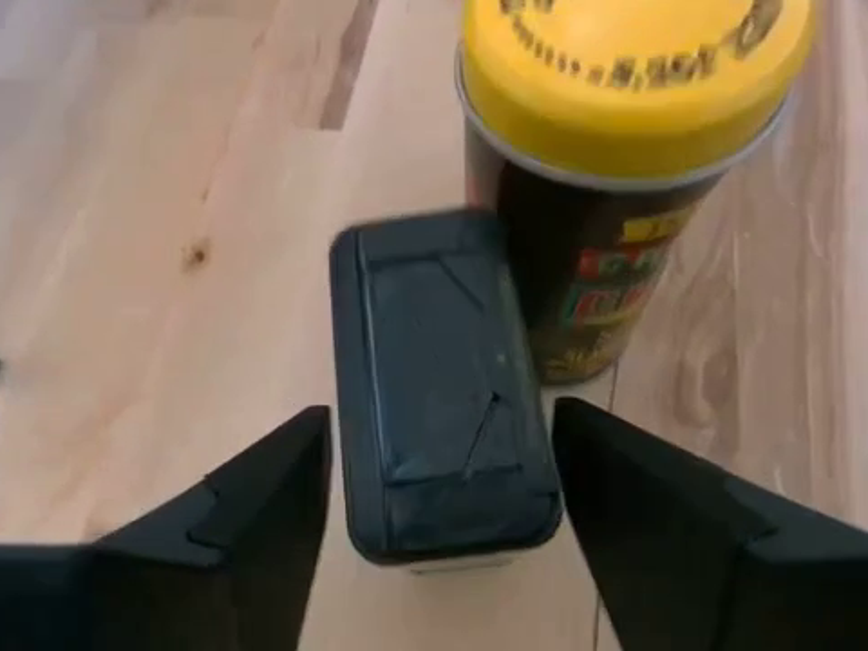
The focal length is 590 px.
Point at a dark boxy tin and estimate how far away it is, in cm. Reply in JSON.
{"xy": [445, 391], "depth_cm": 9.2}
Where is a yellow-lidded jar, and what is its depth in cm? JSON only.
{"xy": [626, 163], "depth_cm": 8.0}
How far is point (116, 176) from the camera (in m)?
0.22
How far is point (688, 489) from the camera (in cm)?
6.9
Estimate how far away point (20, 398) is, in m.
0.19
